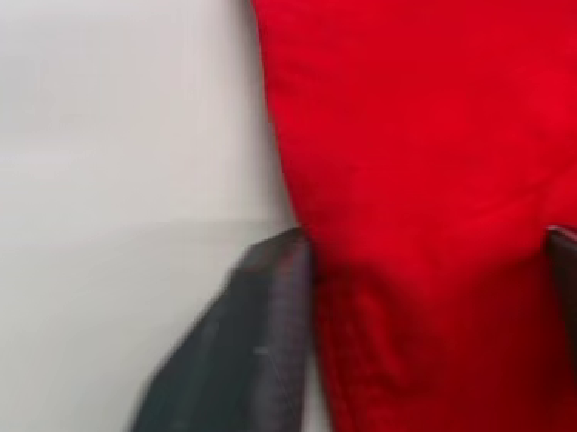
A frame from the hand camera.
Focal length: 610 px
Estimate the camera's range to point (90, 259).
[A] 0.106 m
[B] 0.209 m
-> A
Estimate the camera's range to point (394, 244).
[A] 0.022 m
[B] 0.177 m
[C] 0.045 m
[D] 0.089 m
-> D
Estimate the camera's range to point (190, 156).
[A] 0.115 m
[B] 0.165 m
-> A
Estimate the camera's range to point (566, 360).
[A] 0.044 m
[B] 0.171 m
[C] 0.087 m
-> C
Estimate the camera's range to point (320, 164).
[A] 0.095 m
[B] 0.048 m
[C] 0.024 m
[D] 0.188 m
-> A
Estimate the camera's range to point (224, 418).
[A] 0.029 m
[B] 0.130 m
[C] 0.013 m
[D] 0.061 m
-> D
